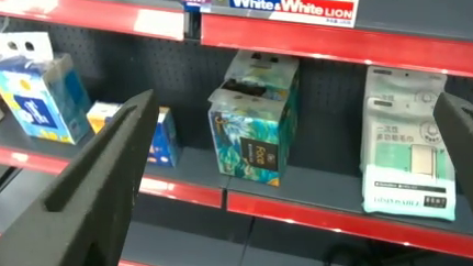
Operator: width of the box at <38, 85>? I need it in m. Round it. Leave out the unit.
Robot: 0.17
